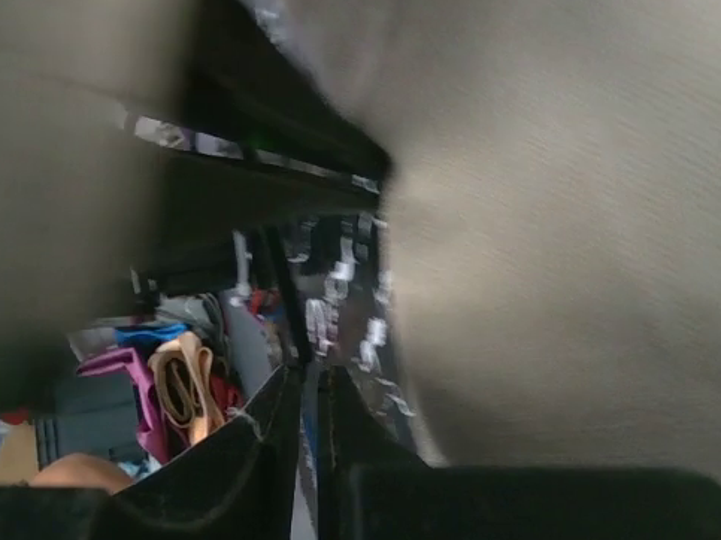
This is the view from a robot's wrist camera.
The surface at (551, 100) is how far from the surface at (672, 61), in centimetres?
Straight-line distance, the surface at (672, 61) to the surface at (551, 100): 2.7 cm.
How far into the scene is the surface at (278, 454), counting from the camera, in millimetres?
The camera sees the surface at (278, 454) at a depth of 111 mm.
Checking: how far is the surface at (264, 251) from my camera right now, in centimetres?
The estimated depth of the surface at (264, 251) from the camera is 36.5 cm.
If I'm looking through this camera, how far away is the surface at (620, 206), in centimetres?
The z-distance from the camera to the surface at (620, 206) is 10.2 cm.
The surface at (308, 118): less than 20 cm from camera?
yes
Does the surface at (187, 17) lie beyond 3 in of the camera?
yes
